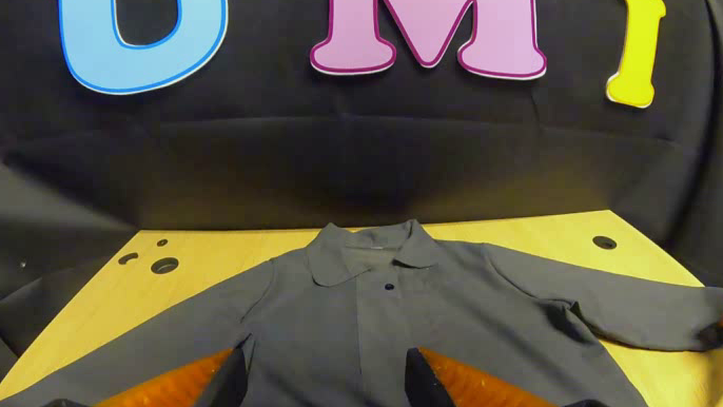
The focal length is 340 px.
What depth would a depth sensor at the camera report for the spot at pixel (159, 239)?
Looks like 60.3 cm.
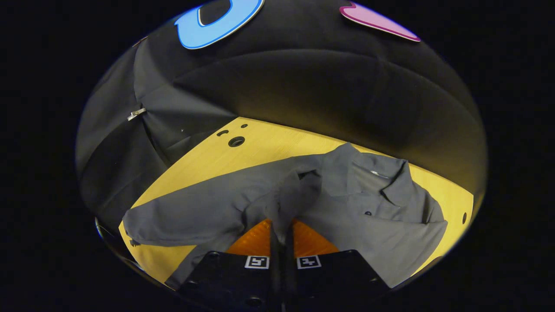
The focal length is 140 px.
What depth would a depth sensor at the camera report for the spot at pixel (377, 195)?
Looks like 21.9 cm.
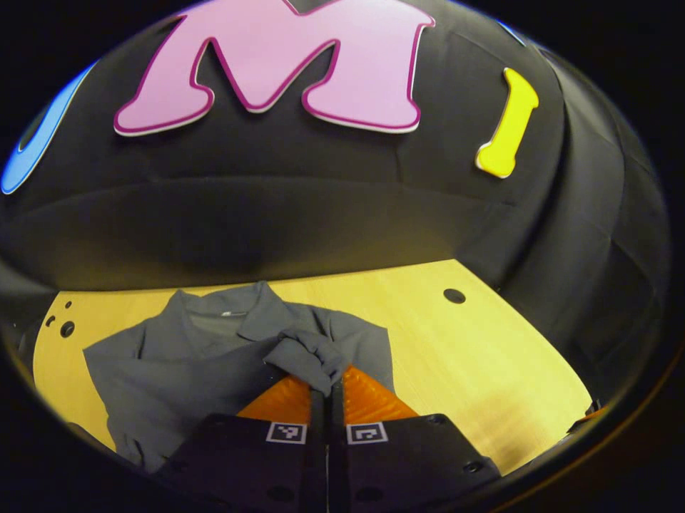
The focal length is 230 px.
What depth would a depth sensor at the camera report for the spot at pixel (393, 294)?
Looks like 44.2 cm.
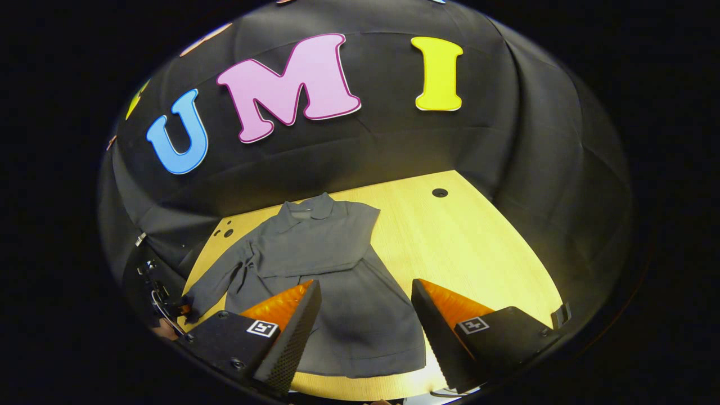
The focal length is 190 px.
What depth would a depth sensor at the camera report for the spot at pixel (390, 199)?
Looks like 59.4 cm.
